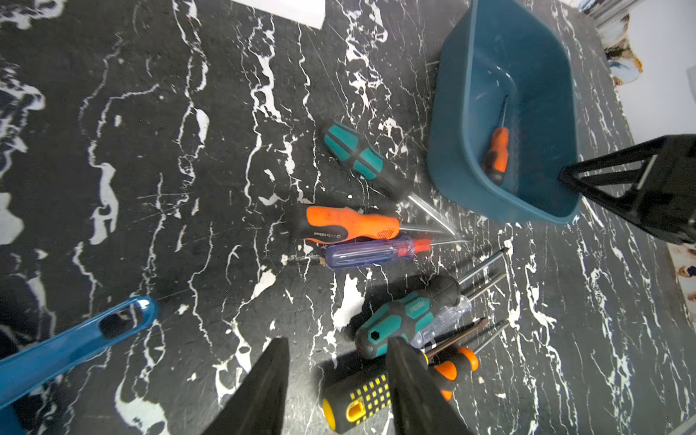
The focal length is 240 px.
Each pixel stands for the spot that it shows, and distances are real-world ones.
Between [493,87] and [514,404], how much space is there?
36.6 centimetres

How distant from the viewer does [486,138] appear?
0.315 metres

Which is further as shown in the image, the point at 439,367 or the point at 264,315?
the point at 439,367

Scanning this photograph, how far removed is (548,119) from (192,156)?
407 mm

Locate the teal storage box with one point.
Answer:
[471,112]

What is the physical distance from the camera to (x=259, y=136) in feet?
0.688

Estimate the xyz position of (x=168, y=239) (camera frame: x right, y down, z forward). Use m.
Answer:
(-0.121, 0.017, 0.172)

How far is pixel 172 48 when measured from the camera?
19.7 cm

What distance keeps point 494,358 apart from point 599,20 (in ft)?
2.477

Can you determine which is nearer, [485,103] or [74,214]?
[74,214]

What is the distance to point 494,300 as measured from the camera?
0.887 ft

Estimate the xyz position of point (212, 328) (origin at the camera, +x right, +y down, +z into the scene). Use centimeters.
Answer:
(-9.0, 7.6, 17.1)

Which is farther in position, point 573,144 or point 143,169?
point 573,144

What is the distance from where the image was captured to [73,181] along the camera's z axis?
15.8 cm

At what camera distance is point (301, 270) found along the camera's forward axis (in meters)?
0.201

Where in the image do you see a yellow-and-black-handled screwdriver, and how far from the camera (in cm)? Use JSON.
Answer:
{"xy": [358, 403], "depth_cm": 17.3}

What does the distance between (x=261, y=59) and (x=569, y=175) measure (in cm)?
33.6

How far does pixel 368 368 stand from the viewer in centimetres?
19.5

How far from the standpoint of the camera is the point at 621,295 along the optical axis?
0.360m
